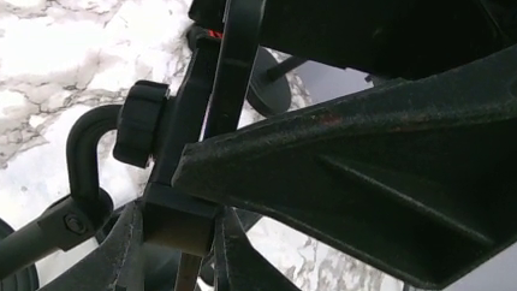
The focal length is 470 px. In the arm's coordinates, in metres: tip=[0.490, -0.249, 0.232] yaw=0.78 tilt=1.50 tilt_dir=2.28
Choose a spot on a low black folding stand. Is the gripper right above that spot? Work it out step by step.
Low black folding stand: at (421, 174)
Where the gripper would land: (183, 219)
Gap right in the image ≈ 0.015 m
Gap up in the image ≈ -0.008 m (measured in the arm's xy plane; from this camera angle, the point appears above the landing spot)
Image right, in the arm's axes = (cos(yaw), sin(yaw)) = (cos(0.78), sin(0.78)) = (0.711, 0.703)
Image up, in the arm's axes = (-sin(yaw), cos(yaw)) = (-0.703, 0.711)
Move = gap right × image right + gap up × image up = 0.015 × (0.711, 0.703) + (-0.008) × (-0.703, 0.711) = (0.016, 0.005) m
Target = tip + move = (0.490, -0.249) + (0.016, 0.005) = (0.506, -0.244) m
Distance to move = √(0.016² + 0.005²) = 0.017 m
Lined up (within 0.02 m)? 0.017 < 0.02, so yes
